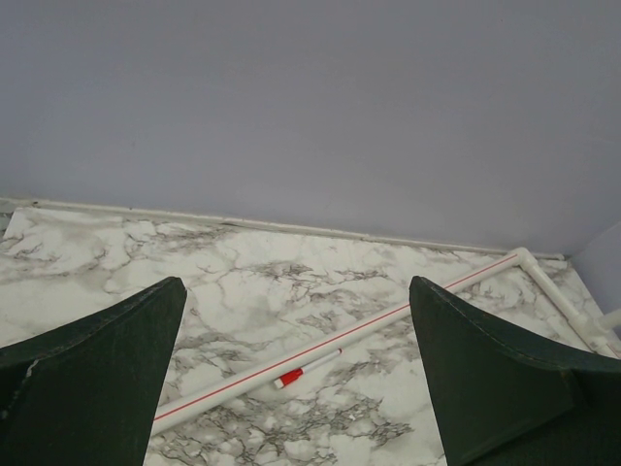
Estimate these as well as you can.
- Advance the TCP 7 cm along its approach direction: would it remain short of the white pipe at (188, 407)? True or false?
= False
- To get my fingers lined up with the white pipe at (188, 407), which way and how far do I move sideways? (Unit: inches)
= left: 5.3
